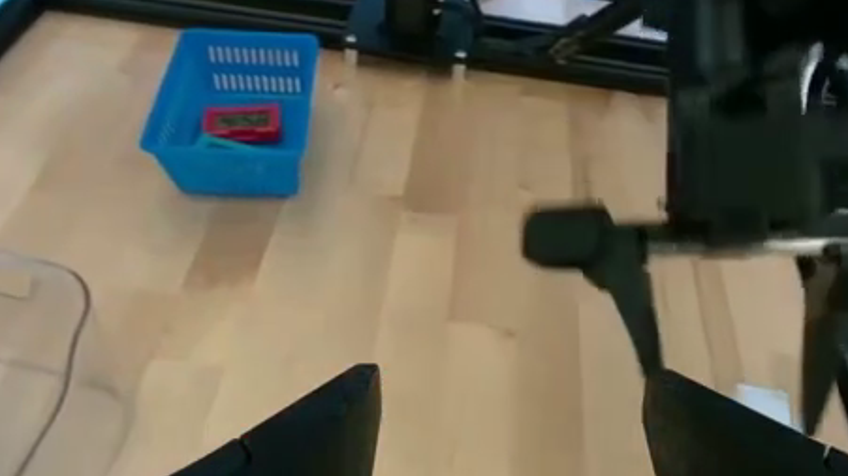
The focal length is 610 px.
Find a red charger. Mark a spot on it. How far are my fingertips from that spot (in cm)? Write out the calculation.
Where the fingertips would meet: pixel (509, 393), depth: about 11.0 cm
Red charger: pixel (241, 123), depth: about 50.6 cm
Ahead = object depth - fingertip depth = 50.6 - 11.0 = 39.6 cm
Right of the fingertips: about -18.6 cm
Down from the fingertips: about -15.5 cm
Distance = sqrt(ahead^2 + right^2 + down^2) = sqrt(39.6^2 + (-18.6)^2 + (-15.5)^2) = 46.4 cm
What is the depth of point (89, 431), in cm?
35.6
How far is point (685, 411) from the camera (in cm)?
8.9
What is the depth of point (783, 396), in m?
0.41
